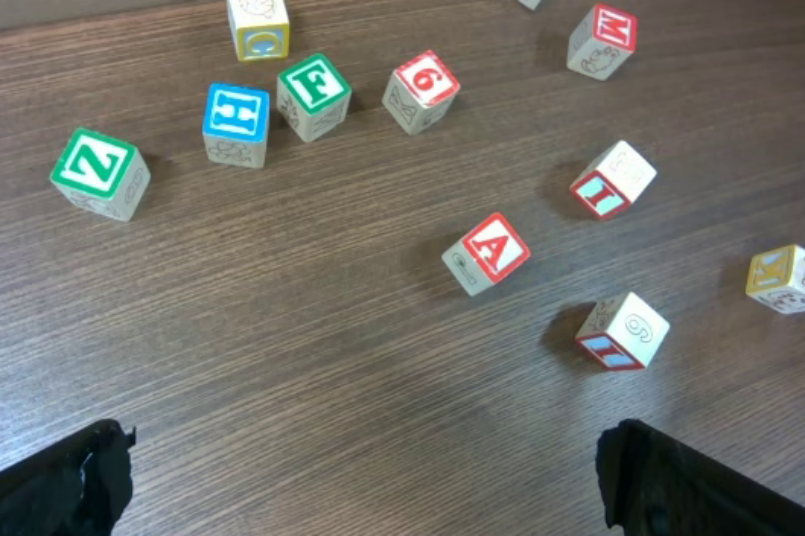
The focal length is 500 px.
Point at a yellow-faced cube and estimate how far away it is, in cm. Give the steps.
Location: (259, 40)
Edges: (232, 28), (288, 28)
Span in the image = 288 - 232 = 56 px
Real span ≈ 3.0 cm
Depth = focal length * real span / span in the image = 500 * 3.0 / 56 = 26.8 cm
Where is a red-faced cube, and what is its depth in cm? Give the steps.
Location: (422, 87)
Edges: (392, 115), (447, 70)
Span in the image = sqrt((447 - 392)^2 + (115 - 70)^2) = 71 px
Real span ≈ 4.0 cm
Depth = focal length * real span / span in the image = 500 * 4.0 / 71 = 28.2 cm
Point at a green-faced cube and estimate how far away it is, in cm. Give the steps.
Location: (314, 87)
Edges: (291, 69), (335, 125)
Span in the image = sqrt((335 - 291)^2 + (125 - 69)^2) = 71 px
Real span ≈ 3.8 cm
Depth = focal length * real span / span in the image = 500 * 3.8 / 71 = 26.8 cm
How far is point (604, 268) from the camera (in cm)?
30.0
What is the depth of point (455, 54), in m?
0.321
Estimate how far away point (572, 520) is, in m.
0.257
